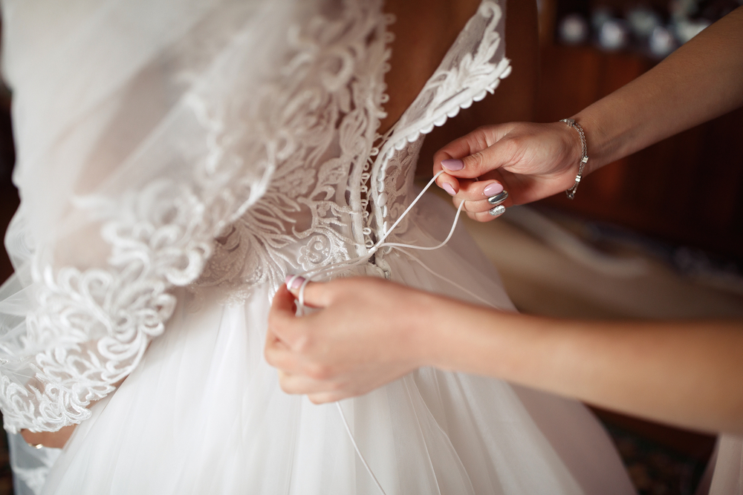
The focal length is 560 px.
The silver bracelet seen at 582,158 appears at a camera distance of 0.42 m.
